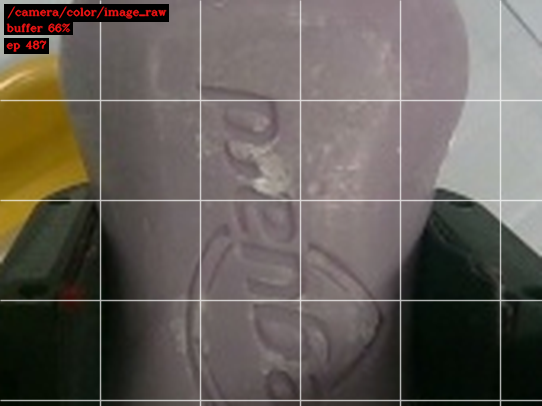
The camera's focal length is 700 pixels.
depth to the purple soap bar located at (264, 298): 0.07 m
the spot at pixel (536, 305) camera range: 0.07 m
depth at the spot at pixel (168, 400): 0.07 m
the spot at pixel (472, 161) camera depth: 0.19 m
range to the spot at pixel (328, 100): 0.07 m
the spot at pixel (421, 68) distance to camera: 0.08 m
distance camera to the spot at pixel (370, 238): 0.07 m
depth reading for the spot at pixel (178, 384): 0.07 m
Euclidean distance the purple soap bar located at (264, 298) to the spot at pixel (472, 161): 0.13 m
